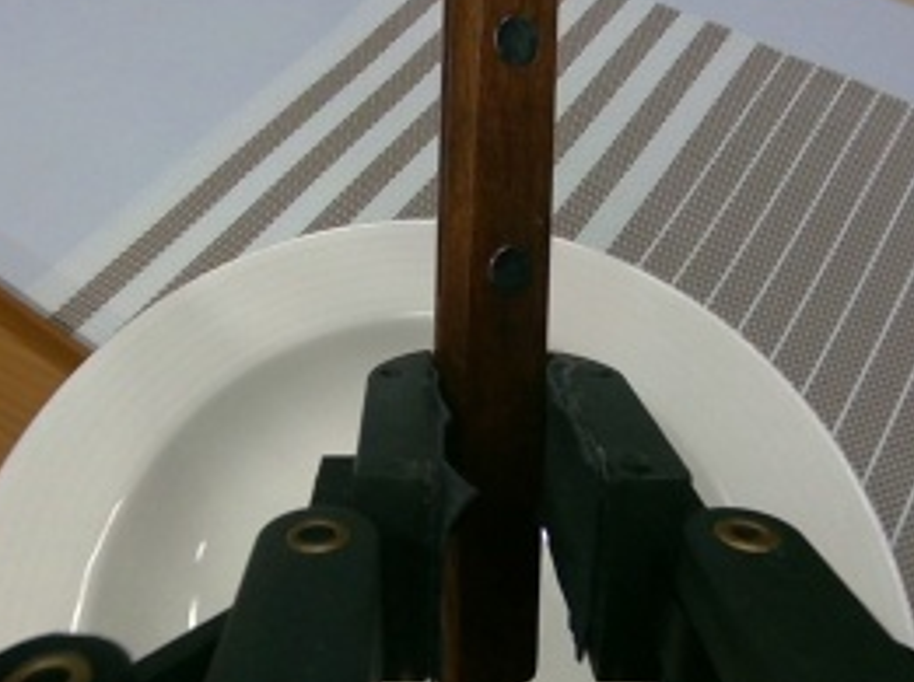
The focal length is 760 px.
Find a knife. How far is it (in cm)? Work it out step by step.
Position in the image: (492, 180)
Edges: (437, 323), (545, 326)
Span in the image = √((545 − 437)² + (326 − 323)²) = 108 px
Actual span ≈ 1.3 cm
Depth = focal length × actual span ÷ span in the image = 760 × 1.3 ÷ 108 = 9.1 cm
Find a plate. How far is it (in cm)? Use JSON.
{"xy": [211, 407], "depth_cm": 20.0}
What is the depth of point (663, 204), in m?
0.268
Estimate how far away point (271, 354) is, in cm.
20.6
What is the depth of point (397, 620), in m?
0.074
